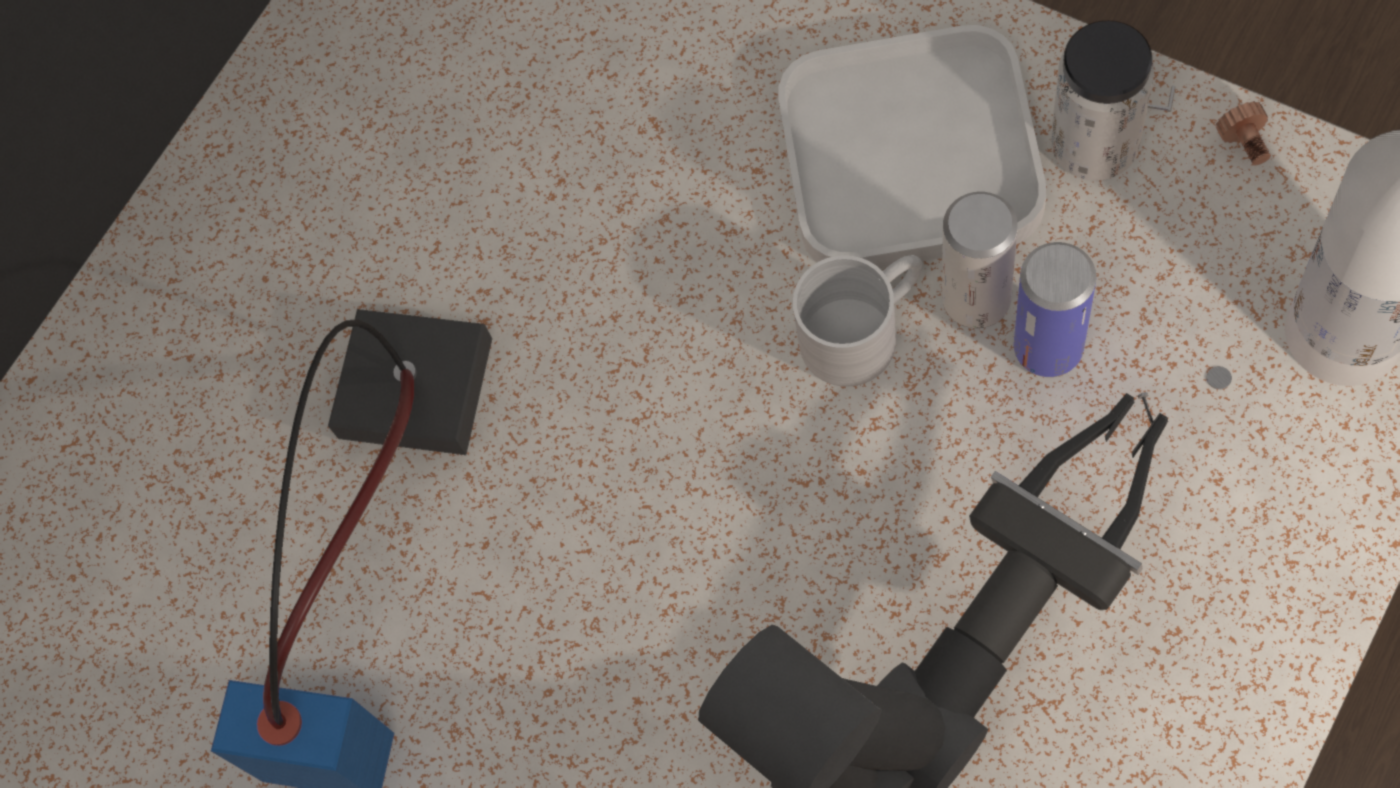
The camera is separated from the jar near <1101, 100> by 1.45 m.
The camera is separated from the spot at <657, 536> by 1.50 m.
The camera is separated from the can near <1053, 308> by 1.39 m.
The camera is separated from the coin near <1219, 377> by 1.49 m.
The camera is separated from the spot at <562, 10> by 1.68 m.
